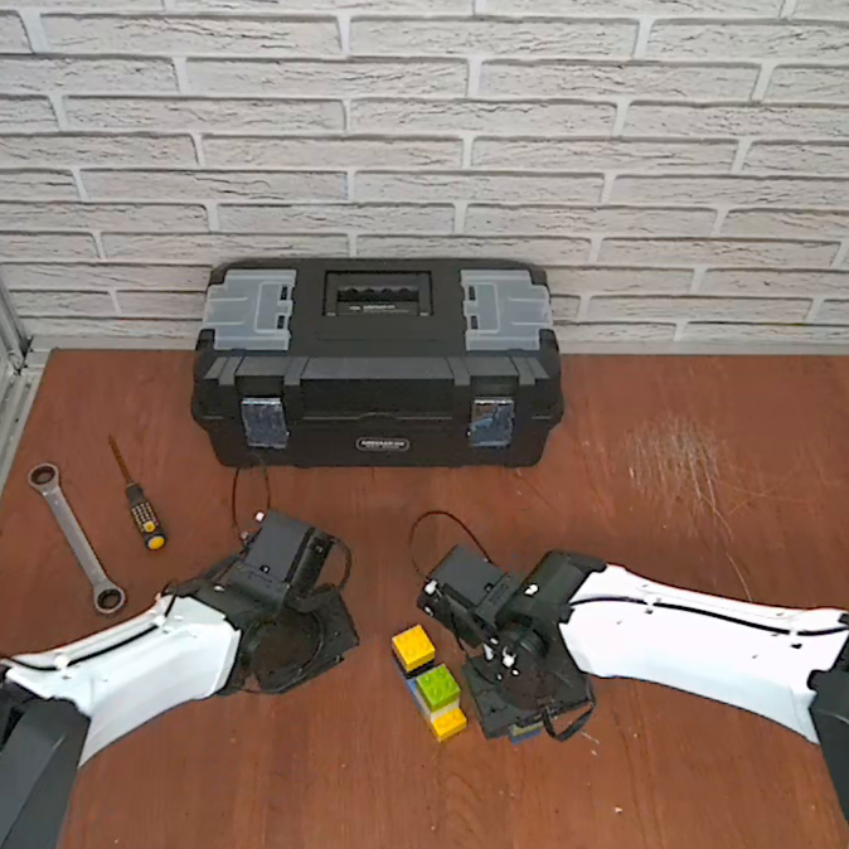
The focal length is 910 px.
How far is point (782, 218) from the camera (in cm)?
111.6
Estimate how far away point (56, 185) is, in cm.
108.6
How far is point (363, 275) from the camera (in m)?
1.05
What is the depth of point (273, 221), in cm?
111.9
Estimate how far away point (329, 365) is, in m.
0.97
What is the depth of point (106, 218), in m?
1.12
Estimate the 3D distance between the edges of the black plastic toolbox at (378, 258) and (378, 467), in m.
0.24
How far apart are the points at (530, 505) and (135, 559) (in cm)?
45.6
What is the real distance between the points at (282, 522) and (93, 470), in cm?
45.6
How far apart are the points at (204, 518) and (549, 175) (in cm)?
56.8
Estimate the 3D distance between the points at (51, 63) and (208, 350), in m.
0.35
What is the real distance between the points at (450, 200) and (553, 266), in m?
0.16
